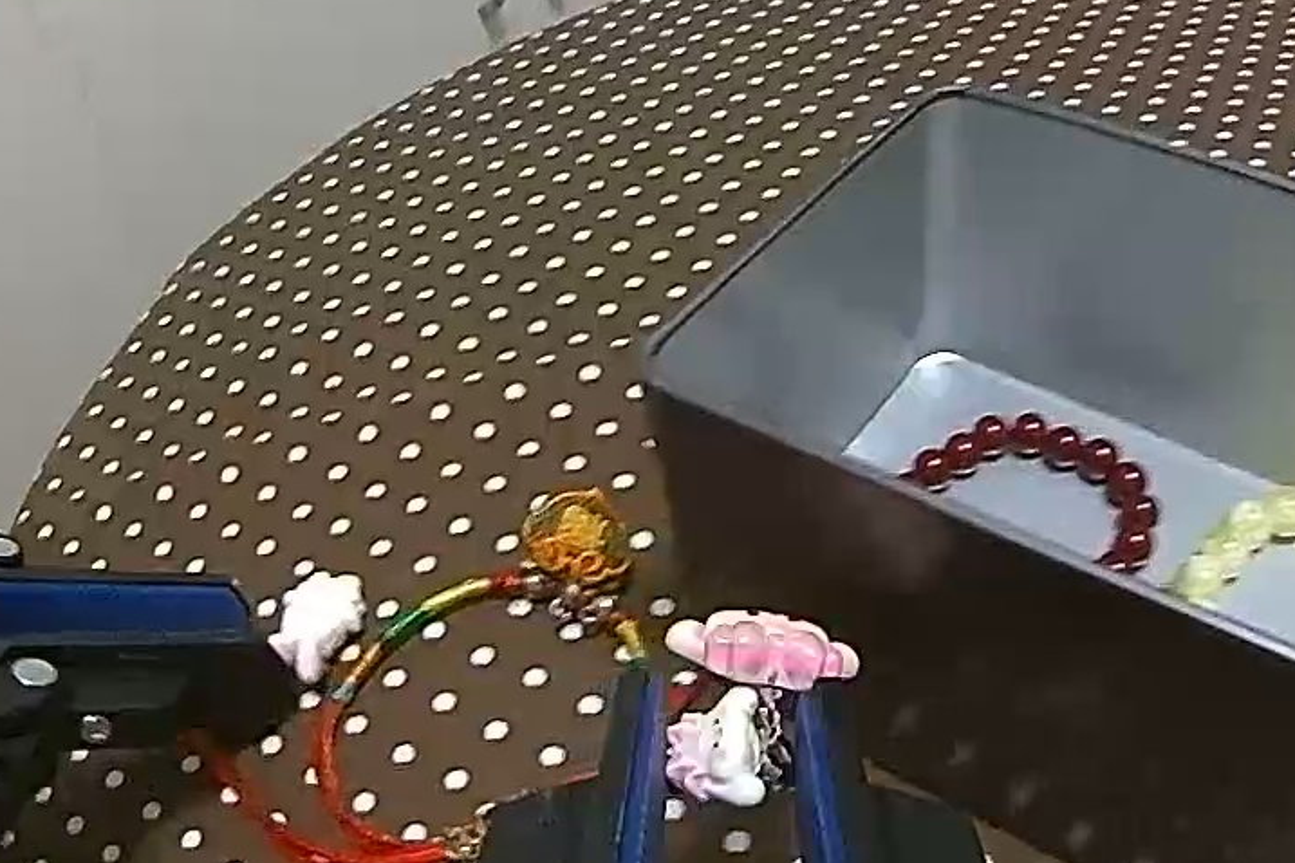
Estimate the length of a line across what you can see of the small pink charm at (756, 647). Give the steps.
Actual span: about 2.3 cm
Edges: (667, 634), (858, 663)
Span in pixels = sqrt((858 - 667)^2 + (663 - 634)^2) = 193 px
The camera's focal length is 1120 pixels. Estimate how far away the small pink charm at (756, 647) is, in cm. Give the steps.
Distance = focal length * actual span / span in pixels = 1120 * 2.3 / 193 = 13.3 cm
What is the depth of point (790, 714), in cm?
12.4
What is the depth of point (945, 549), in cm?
12.9
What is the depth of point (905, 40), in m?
0.355
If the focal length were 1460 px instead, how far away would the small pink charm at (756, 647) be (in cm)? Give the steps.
Distance = focal length * actual span / span in pixels = 1460 * 2.3 / 193 = 17.4 cm
